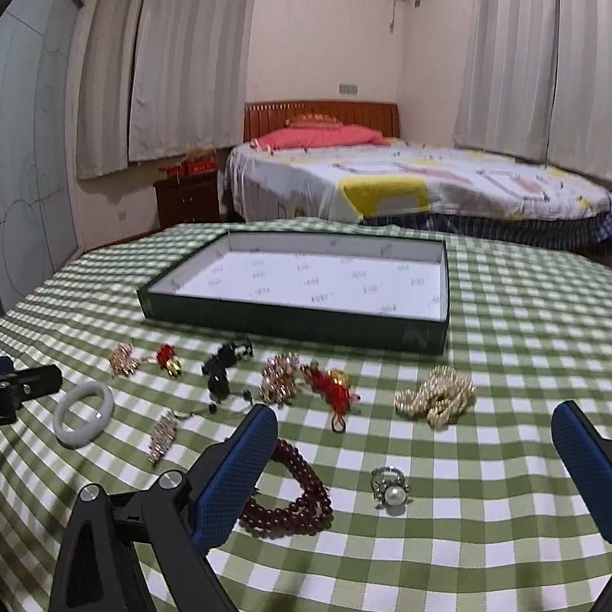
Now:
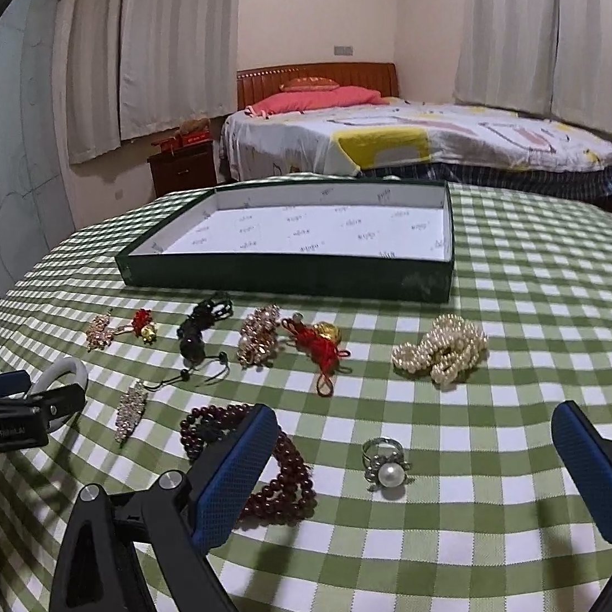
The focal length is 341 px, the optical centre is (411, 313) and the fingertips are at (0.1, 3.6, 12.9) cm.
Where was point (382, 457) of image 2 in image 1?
[387, 481]
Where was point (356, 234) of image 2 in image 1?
[361, 287]
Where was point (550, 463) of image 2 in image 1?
[524, 489]
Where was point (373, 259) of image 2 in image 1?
[377, 317]
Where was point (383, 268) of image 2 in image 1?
[386, 324]
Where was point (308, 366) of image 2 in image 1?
[323, 406]
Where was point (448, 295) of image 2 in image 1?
[443, 348]
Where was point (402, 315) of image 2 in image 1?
[402, 365]
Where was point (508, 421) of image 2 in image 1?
[490, 456]
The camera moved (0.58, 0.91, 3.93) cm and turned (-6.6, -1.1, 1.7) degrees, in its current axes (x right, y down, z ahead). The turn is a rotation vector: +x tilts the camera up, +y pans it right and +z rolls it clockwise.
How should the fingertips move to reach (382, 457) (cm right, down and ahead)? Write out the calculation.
Match in image 1: (387, 481)
Lens distortion: too large to triangulate
Depth by eye ≈ 13.1 cm
Right of the camera ≈ -1.2 cm
Down from the camera ≈ 5.9 cm
From the fingertips = (right, down, depth) - fingertips = (-1.2, 5.9, 13.1) - (0.1, 3.6, 12.9) = (-1.3, 2.3, 0.2) cm
Is that point where the fingertips would close? no
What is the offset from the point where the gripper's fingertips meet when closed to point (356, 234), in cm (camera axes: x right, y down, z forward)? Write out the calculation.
Match in image 1: (361, 287)
Lens distortion: too large to triangulate
Depth by eye ≈ 34.0 cm
Right of the camera ≈ -5.6 cm
Down from the camera ≈ -8.1 cm
From the fingertips = (right, down, depth) - fingertips = (-5.6, -8.1, 34.0) - (0.1, 3.6, 12.9) = (-5.7, -11.7, 21.1) cm
Is that point where the fingertips would close? no
